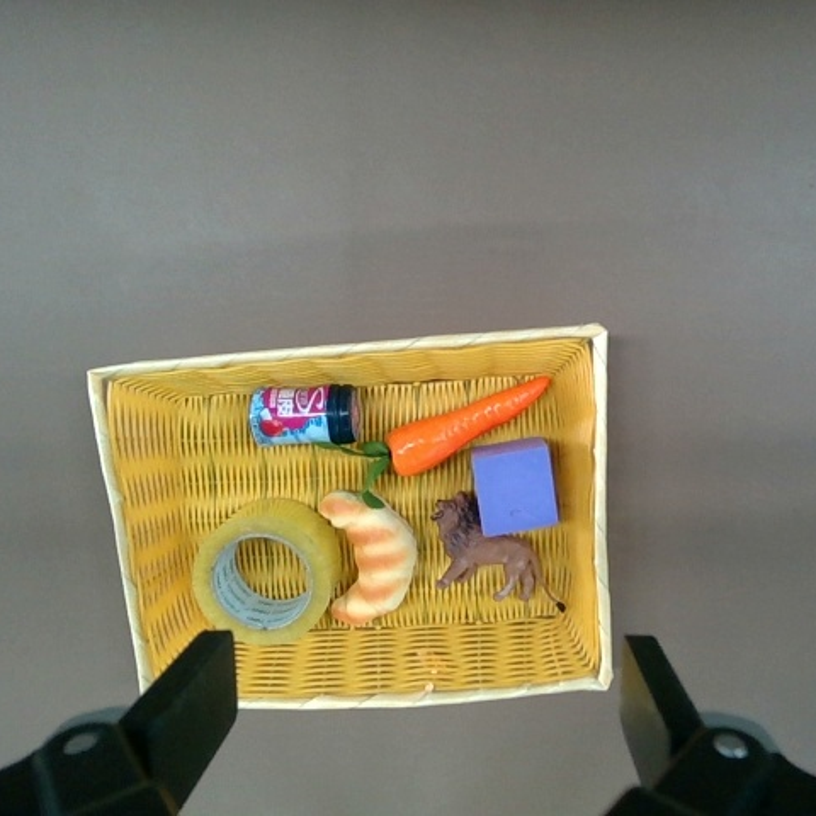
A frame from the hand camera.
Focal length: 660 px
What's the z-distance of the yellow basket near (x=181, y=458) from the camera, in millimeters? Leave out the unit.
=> 564
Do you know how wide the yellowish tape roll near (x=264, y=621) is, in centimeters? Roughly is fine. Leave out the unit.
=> 12
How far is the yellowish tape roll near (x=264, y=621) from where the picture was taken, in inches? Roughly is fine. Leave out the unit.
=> 21
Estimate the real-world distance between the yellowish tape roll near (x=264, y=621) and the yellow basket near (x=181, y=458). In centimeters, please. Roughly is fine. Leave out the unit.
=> 16
